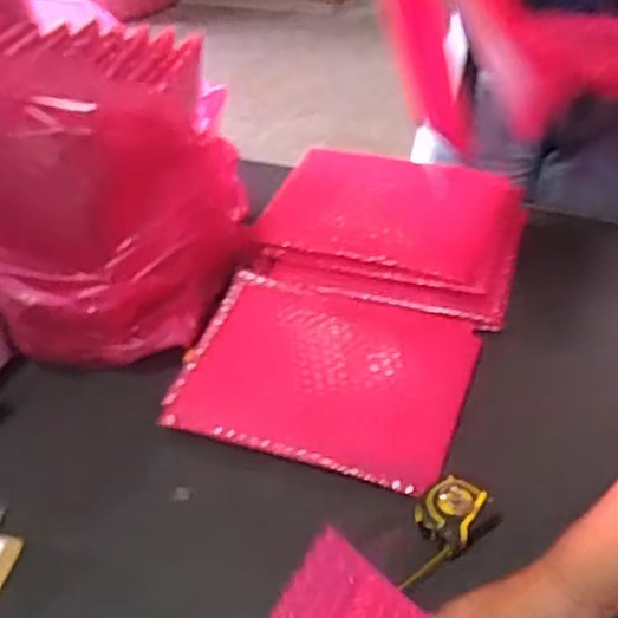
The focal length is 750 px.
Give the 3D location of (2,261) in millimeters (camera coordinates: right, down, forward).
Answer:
(-284, -41, 716)

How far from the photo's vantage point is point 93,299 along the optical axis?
2.357 ft

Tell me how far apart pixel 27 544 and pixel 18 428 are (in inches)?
5.42

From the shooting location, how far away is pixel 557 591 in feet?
1.315

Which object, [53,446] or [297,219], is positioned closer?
[53,446]

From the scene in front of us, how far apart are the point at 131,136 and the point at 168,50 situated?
135mm

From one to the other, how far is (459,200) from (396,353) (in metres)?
0.284

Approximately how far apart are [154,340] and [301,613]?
0.440m

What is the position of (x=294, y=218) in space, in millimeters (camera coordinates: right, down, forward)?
(-17, -113, 981)

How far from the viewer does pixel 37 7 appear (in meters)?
0.912

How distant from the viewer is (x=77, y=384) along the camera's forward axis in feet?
2.530

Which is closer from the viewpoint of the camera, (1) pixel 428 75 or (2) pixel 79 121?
(2) pixel 79 121

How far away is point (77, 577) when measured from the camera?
1.956 ft

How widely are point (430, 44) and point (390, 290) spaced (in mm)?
259

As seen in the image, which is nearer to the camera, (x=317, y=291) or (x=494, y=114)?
(x=317, y=291)

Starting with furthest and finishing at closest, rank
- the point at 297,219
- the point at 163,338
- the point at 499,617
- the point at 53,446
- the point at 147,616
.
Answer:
the point at 297,219 > the point at 163,338 > the point at 53,446 > the point at 147,616 > the point at 499,617

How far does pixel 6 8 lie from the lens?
76.1cm

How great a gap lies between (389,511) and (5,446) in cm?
36.9

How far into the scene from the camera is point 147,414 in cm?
73.1

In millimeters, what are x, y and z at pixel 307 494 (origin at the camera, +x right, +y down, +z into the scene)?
(-1, 158, 624)

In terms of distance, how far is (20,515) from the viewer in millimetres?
647

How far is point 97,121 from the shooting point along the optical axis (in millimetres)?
628

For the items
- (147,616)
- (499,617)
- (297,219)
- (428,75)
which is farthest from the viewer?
(297,219)
